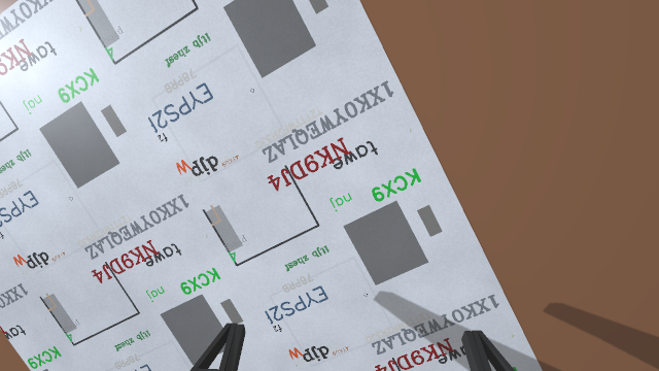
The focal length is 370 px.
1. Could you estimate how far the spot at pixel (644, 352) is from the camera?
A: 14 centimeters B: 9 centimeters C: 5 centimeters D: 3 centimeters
A
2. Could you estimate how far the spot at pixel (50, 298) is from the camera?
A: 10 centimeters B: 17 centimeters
B
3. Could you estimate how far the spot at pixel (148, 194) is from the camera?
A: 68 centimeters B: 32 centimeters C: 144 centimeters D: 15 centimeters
D
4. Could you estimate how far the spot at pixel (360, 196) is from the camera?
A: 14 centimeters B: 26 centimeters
A
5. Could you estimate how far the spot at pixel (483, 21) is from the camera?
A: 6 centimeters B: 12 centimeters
B
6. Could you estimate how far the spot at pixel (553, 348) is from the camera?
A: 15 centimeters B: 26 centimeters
A
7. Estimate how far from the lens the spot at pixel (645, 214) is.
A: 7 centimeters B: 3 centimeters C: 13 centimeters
C
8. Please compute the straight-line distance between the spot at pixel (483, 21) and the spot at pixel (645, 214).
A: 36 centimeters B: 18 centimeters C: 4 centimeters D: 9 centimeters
D
